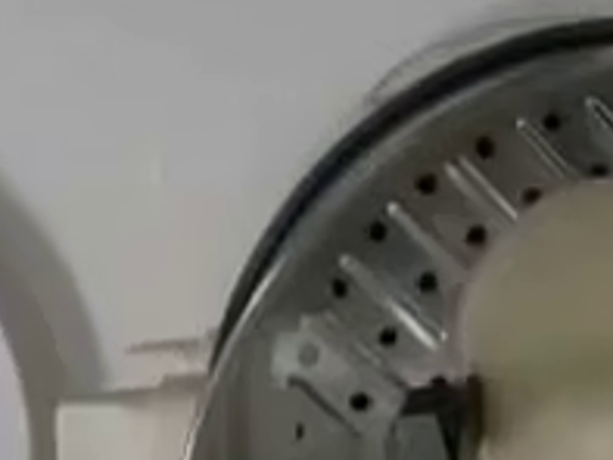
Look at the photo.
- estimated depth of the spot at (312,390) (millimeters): 359
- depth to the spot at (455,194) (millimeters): 342
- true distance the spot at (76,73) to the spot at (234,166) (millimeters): 78
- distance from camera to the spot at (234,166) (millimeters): 489
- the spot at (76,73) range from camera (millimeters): 480
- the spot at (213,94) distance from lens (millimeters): 481
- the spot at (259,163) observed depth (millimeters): 488
